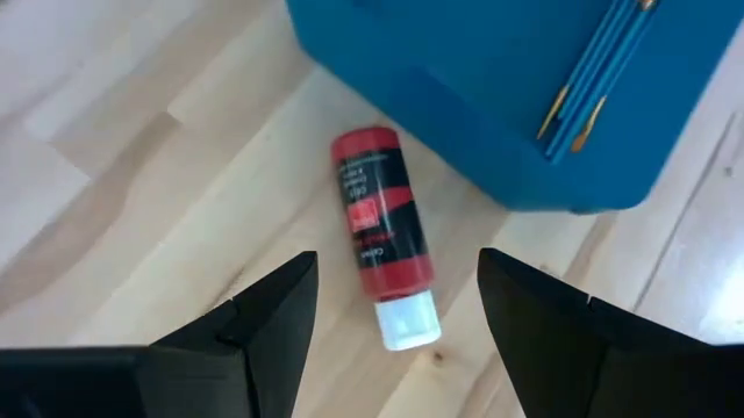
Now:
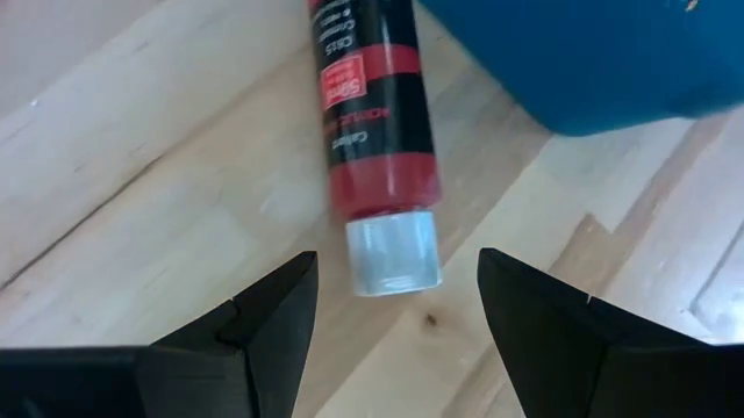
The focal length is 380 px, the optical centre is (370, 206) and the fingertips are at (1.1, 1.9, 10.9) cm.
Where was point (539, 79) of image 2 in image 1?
[493, 182]
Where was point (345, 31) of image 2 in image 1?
[361, 183]
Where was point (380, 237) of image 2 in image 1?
[397, 311]
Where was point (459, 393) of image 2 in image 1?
[463, 408]
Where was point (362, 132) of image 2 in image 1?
[379, 248]
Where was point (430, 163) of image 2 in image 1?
[424, 260]
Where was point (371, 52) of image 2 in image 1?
[378, 197]
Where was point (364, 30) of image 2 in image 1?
[372, 182]
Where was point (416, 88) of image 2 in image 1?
[409, 210]
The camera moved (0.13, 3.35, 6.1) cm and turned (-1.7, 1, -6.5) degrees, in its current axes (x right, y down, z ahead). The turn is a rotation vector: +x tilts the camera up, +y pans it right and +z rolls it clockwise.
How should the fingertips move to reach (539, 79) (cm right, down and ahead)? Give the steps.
Match in image 1: (493, 182)
Lens distortion: small
Without the rotation = (493, 182) rotated by (1.7, -1, 6.5) degrees = (488, 185)
Disparity in y = 185 − 79 = 106 px
Pixels from centre = 185 − 206 = -21 px
Depth = (focal length × move down − pixels from centre × move ahead) / disparity = (380 × 3.35 − (-21) × 6.1) / 106 = (1273 − (-128.1)) / 106 = 1401.1 / 106 = 13.2 cm
Right of the camera ≈ 6.0 cm
Down from the camera ≈ -4.5 cm
From the fingertips = (right, down, depth) − fingertips = (6.0, -4.5, 13.2) − (1.1, 1.9, 10.9) = (4.9, -6.4, 2.3) cm
Between the fingers? no
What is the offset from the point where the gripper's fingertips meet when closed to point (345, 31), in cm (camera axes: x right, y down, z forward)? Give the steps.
Match in image 1: (361, 183)
Lens distortion: small
Without the rotation = (361, 183) rotated by (1.7, -1, 6.5) degrees = (358, 170)
Disparity in y = 170 − 31 = 139 px
Pixels from centre = 170 − 206 = -36 px
Depth = (focal length × move down − pixels from centre × move ahead) / disparity = (380 × 3.35 − (-36) × 6.1) / 139 = (1273 − (-219.6)) / 139 = 1492.6 / 139 = 10.7 cm
Right of the camera = (x − centre x) × depth / focal length = (345 − 370) × 10.7 / 380 = -0.7 cm
Down from the camera = (y − centre y) × depth / focal length = (31 − 206) × 10.7 / 380 = -4.9 cm
From the fingertips = (right, down, depth) − fingertips = (-0.7, -4.9, 10.7) − (1.1, 1.9, 10.9) = (-1.8, -6.8, -0.2) cm
Between the fingers? no
